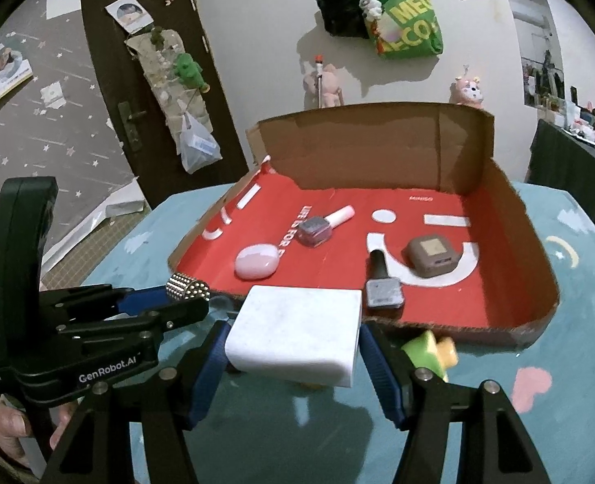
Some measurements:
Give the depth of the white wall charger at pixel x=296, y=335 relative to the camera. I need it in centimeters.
10.0 cm
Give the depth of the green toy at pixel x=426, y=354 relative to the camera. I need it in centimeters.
13.4 cm
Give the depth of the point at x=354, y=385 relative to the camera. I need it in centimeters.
16.3 cm
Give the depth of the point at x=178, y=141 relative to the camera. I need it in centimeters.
109.8 cm
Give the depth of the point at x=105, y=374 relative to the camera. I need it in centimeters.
7.4 cm
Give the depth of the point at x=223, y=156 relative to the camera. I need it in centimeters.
146.6 cm
